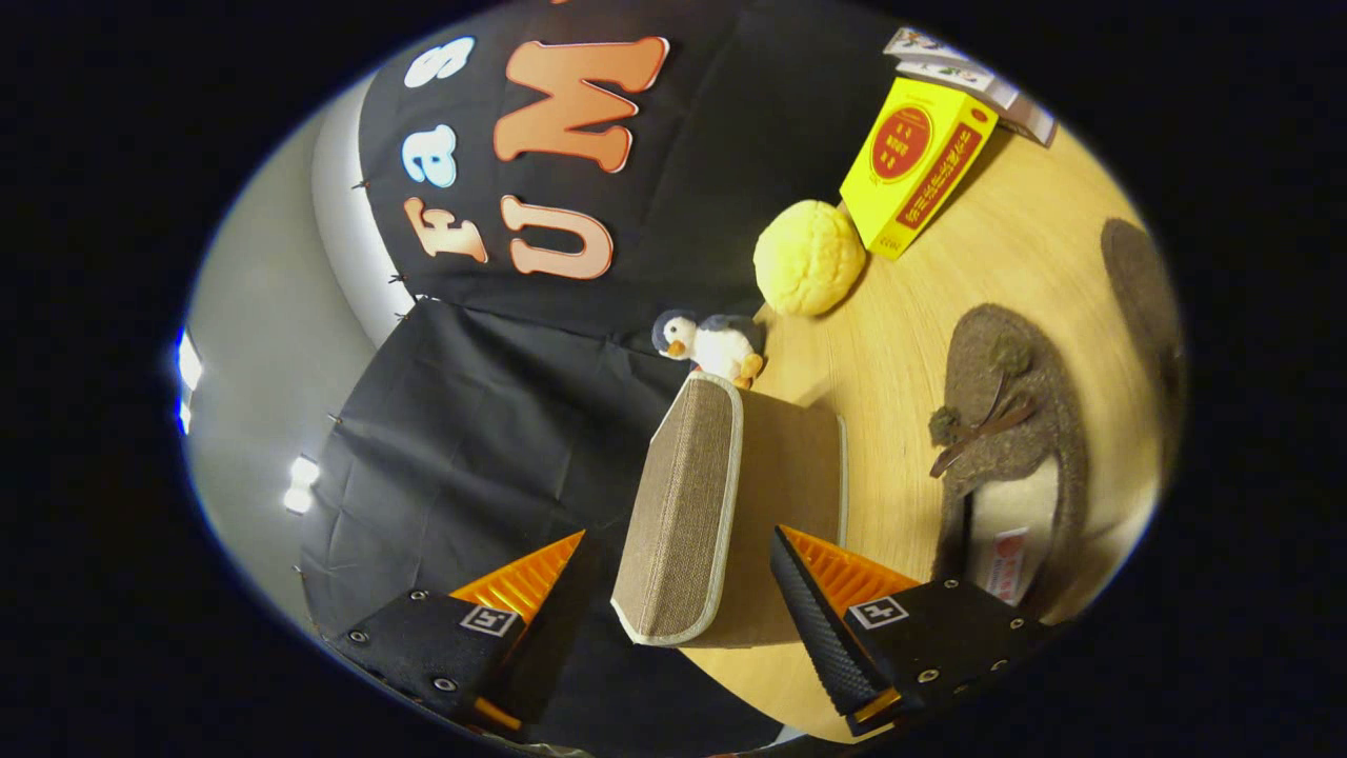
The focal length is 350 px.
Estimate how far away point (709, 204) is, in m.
0.598
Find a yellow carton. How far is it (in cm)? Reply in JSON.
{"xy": [881, 191], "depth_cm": 27.6}
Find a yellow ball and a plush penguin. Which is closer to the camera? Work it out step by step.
Yellow ball: at (806, 254), depth ≈ 35.6 cm
Plush penguin: at (722, 340), depth ≈ 60.6 cm
Compare the depths: 35.6 < 60.6
Closer to the camera: yellow ball
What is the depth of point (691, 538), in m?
0.221
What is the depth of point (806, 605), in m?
0.085
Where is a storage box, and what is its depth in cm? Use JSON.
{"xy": [750, 440], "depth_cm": 29.0}
